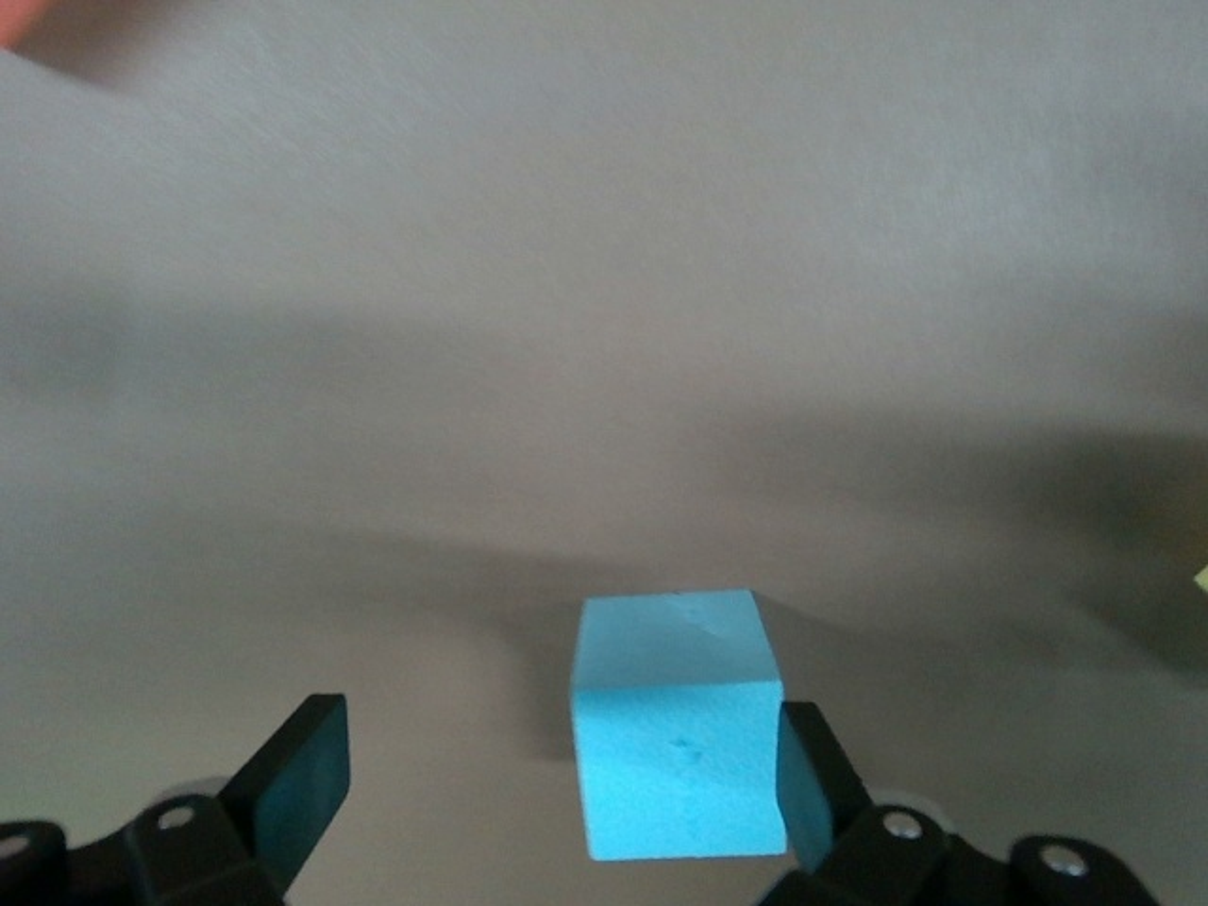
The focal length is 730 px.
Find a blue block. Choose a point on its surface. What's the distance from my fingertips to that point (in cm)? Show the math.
Where the fingertips would meet: pixel (564, 737), depth ≈ 16.4 cm
Blue block: pixel (676, 689), depth ≈ 20.1 cm
Ahead = object depth - fingertip depth = 20.1 - 16.4 = 3.7 cm
Right of the fingertips ≈ 2.9 cm
Down from the fingertips ≈ 0.1 cm
Distance = √(ahead² + right² + down²) = √(3.7² + 2.9² + 0.1²) = 4.7 cm
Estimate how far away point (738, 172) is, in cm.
22.3
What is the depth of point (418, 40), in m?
0.22
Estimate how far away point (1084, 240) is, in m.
0.22
